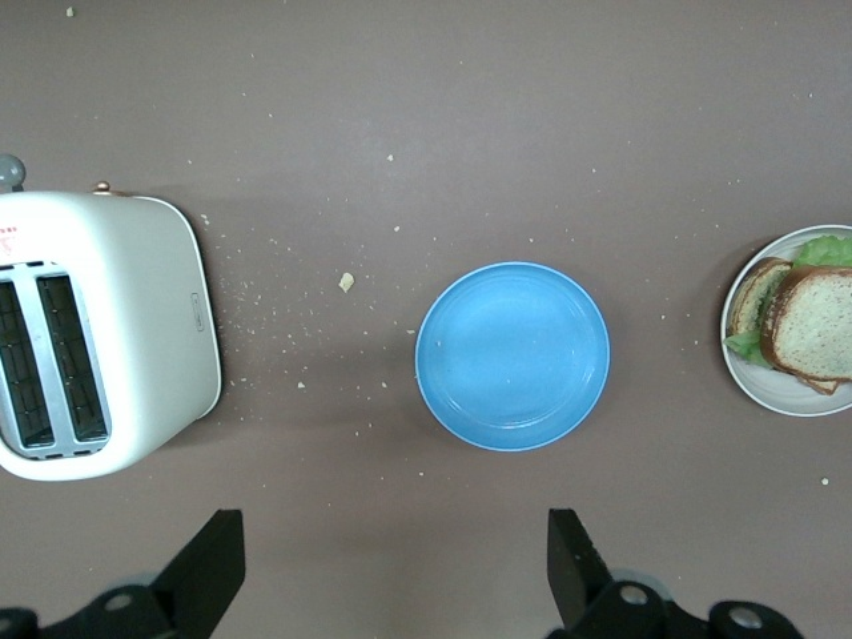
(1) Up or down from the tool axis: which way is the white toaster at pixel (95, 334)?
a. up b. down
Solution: a
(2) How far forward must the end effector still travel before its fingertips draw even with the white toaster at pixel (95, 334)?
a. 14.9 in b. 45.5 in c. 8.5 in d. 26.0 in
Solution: c
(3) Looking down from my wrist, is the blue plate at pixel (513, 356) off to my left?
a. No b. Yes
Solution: a
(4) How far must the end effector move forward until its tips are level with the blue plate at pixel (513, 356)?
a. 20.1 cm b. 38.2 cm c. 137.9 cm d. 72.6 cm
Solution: b
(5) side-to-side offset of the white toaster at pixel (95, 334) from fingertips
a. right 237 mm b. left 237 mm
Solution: b
